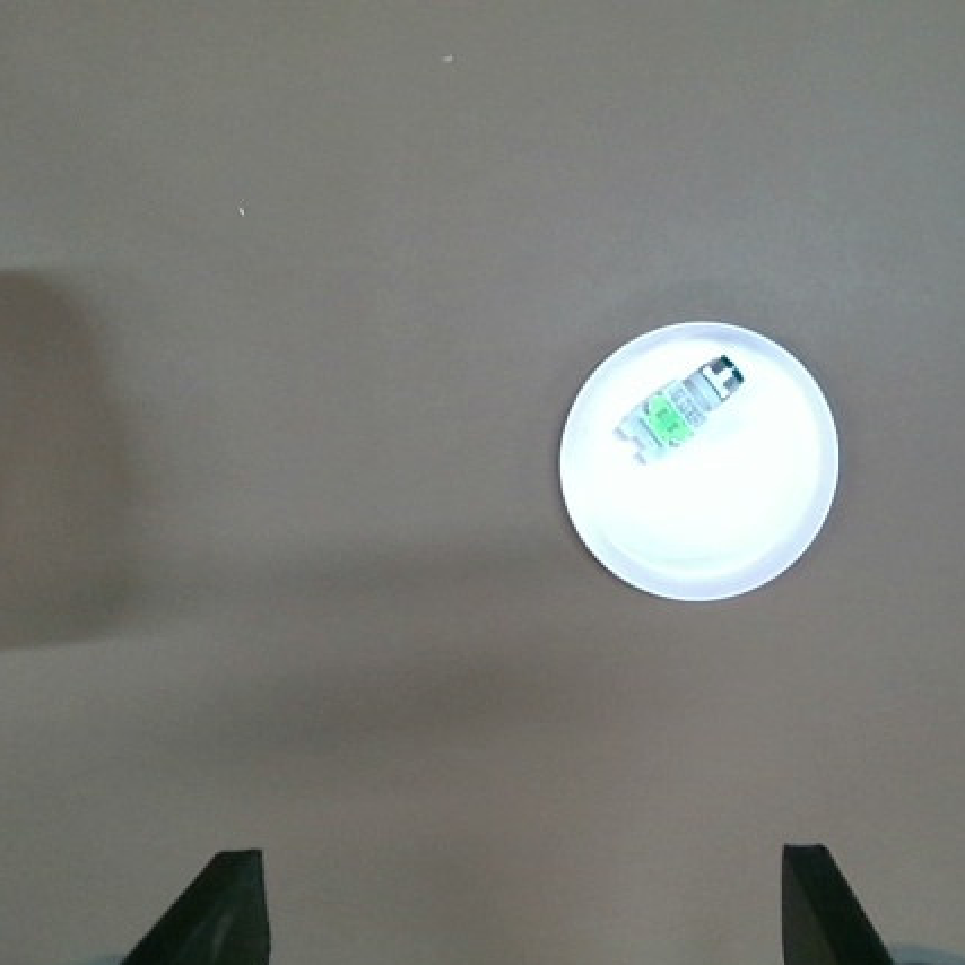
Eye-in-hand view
1. Test: the white plate width greater than 30 centimetres?
A) No B) Yes
A)
